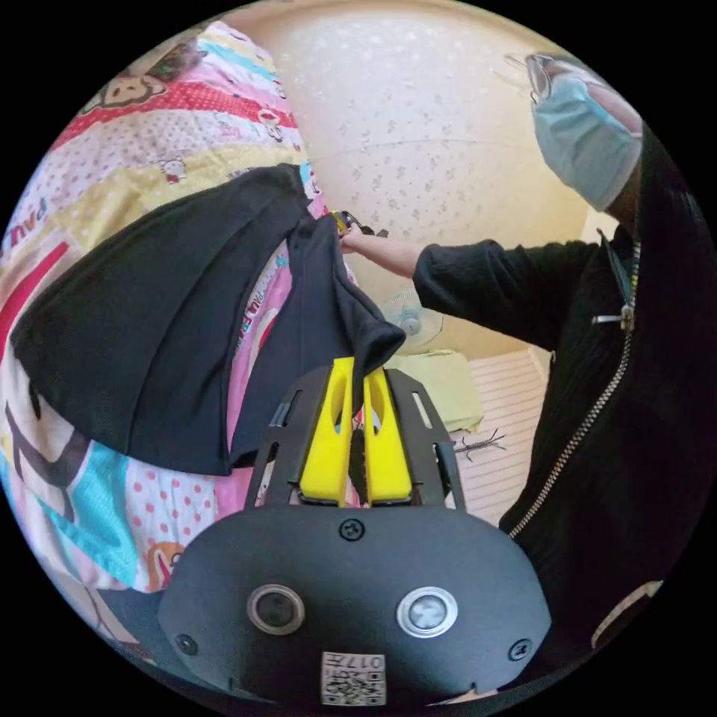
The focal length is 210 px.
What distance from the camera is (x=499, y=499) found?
6.148 feet

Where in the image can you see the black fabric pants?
(149, 321)

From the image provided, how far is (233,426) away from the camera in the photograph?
270 millimetres

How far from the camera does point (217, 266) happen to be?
0.276 metres

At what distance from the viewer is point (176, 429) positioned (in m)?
0.189

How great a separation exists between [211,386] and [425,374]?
237.6 centimetres

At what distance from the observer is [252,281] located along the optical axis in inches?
14.33

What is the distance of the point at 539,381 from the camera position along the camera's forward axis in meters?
2.444

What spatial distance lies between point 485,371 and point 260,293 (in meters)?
3.030

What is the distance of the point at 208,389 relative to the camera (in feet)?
0.811

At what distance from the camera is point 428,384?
7.663 ft

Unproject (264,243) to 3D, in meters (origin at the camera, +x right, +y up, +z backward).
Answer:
(-0.223, 0.283, -0.409)

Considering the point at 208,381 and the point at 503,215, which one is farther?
the point at 503,215

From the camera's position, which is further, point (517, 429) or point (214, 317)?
point (517, 429)

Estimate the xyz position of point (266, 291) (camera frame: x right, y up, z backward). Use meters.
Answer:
(-0.222, 0.175, -0.450)

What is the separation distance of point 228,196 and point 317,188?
1052 millimetres

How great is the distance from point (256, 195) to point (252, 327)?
0.331 metres
